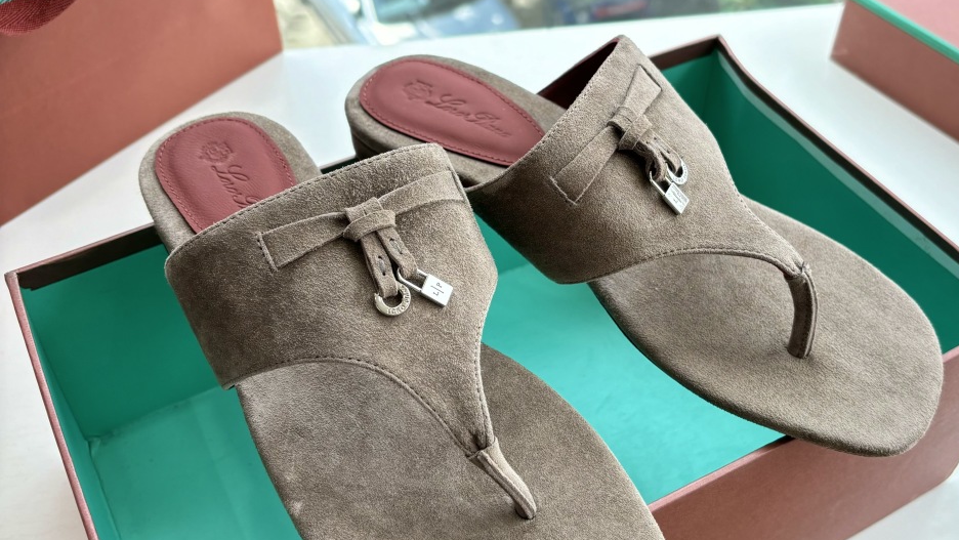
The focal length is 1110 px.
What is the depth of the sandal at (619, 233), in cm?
40.2
